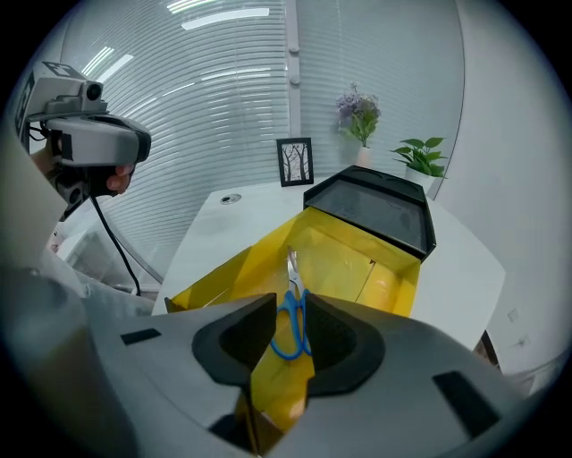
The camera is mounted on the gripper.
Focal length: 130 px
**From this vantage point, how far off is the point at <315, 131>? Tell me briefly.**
From the viewpoint of this photo, the point at <315, 131> is 0.417 metres away.

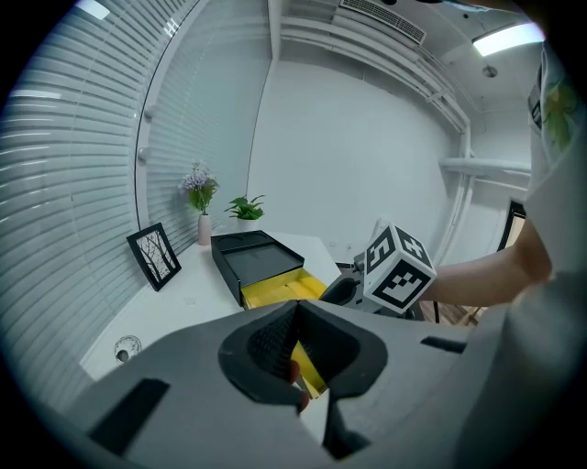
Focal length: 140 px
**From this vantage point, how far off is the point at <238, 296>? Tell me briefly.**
From the viewpoint of this photo, the point at <238, 296> is 0.292 metres away.

